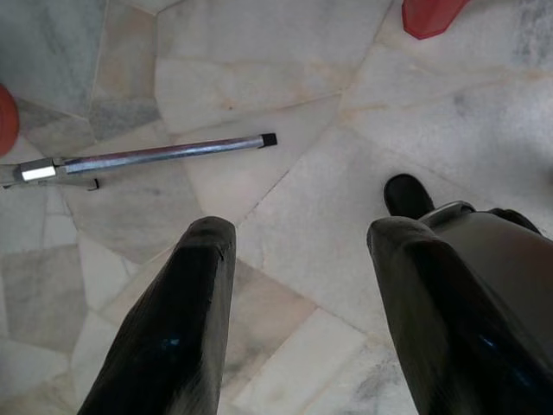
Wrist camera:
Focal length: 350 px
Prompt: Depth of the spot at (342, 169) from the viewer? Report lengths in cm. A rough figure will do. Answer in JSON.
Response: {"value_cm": 63}

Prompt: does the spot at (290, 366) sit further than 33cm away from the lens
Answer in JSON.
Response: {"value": true}

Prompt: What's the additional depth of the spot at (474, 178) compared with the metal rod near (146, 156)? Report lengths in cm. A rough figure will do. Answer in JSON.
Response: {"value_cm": 9}

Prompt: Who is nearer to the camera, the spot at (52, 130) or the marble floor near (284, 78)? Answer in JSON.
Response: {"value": "marble floor near (284, 78)"}

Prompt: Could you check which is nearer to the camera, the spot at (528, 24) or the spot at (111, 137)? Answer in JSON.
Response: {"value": "spot at (528, 24)"}

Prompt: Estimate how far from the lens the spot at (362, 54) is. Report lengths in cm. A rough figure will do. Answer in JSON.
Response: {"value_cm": 60}

